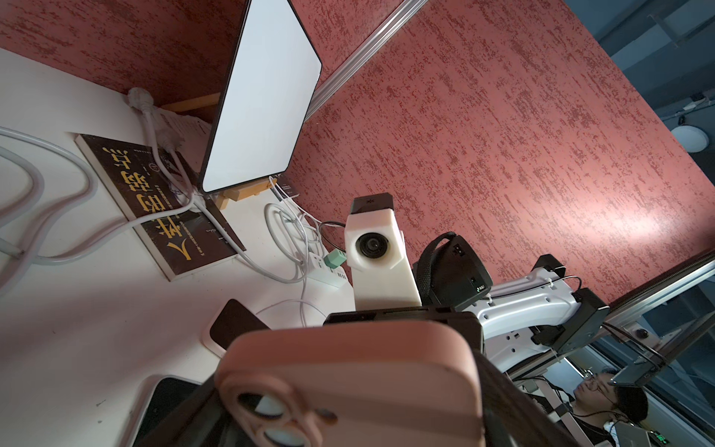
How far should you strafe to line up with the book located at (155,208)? Left: 0.268 meters.
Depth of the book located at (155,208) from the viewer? 0.337 meters.
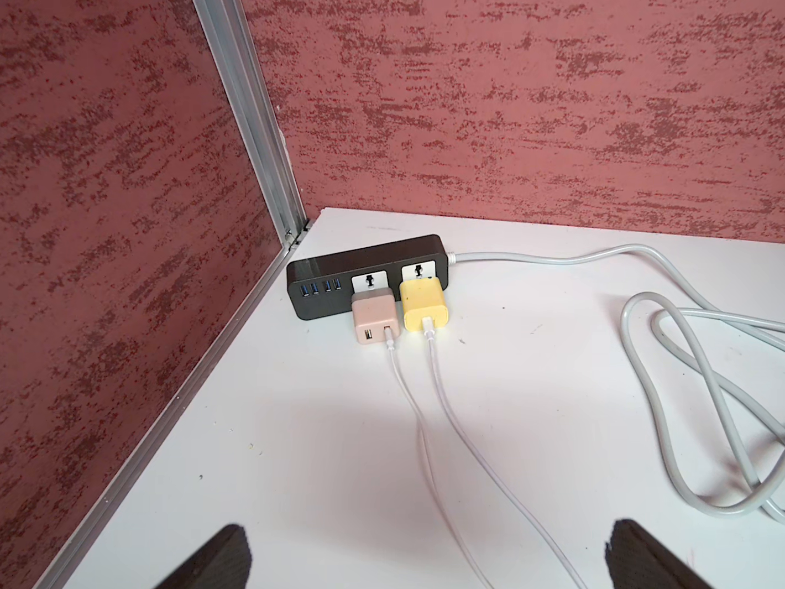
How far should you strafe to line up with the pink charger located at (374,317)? Left: 0.050 meters.
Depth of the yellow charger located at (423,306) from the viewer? 0.347 meters.
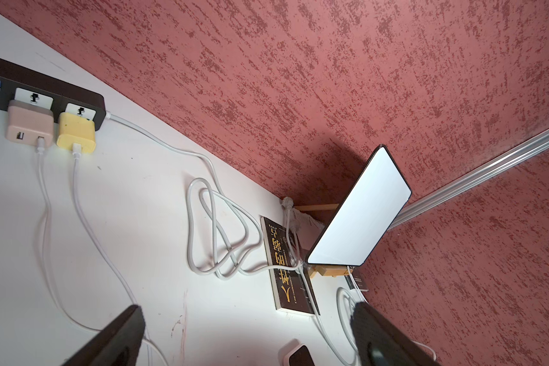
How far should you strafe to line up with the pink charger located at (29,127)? Left: 0.264 meters.
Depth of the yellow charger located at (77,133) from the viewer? 0.299 meters.
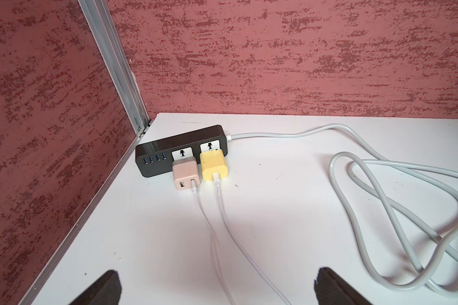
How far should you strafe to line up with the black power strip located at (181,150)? Left: 0.062 meters.
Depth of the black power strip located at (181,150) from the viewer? 0.346 meters.
